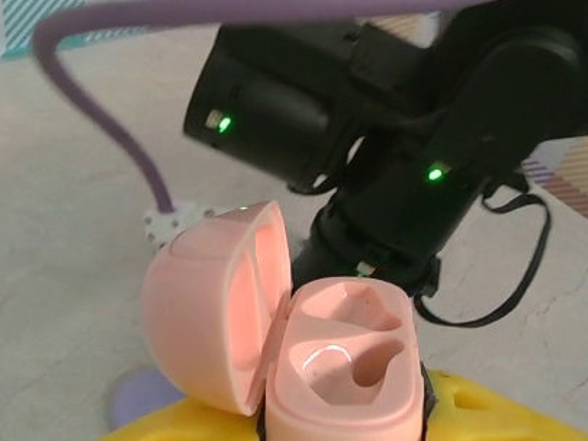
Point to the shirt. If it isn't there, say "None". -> None
